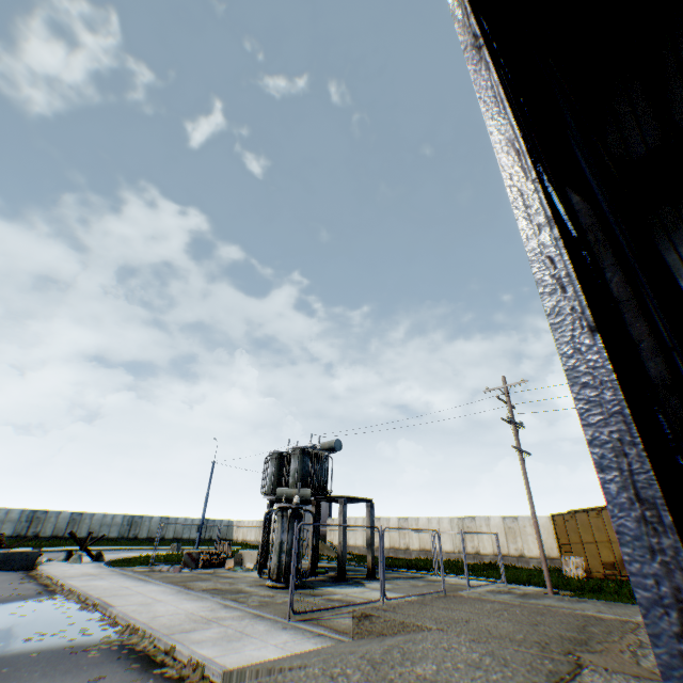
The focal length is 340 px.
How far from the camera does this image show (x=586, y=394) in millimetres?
1841

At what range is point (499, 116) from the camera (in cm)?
309

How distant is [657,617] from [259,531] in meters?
58.7

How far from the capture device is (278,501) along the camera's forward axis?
1712cm

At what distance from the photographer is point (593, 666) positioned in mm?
4500

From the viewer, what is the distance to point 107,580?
13930 millimetres

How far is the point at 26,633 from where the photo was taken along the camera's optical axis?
7586 mm

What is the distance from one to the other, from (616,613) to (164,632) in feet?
33.3

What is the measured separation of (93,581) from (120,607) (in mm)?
6172

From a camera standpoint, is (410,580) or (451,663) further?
(410,580)

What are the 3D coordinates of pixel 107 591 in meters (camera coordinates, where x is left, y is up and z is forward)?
(7.86, -8.40, 11.46)

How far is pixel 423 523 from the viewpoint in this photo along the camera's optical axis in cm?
3400

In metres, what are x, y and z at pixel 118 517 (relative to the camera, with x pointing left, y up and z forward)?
(30.42, -24.00, 46.69)

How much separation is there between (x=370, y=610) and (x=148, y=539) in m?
54.2

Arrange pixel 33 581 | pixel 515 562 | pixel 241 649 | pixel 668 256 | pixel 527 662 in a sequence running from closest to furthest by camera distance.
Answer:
pixel 527 662 → pixel 241 649 → pixel 668 256 → pixel 33 581 → pixel 515 562

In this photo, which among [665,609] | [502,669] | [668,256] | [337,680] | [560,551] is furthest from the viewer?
[560,551]

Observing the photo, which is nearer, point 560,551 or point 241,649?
point 241,649

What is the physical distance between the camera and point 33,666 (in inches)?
230

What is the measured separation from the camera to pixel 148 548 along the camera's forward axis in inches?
1448

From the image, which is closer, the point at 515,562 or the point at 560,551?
the point at 560,551

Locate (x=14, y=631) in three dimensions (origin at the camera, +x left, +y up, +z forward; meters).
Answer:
(7.38, -6.54, 7.71)

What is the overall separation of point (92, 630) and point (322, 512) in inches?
1549

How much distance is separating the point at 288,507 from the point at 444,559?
20.8 meters
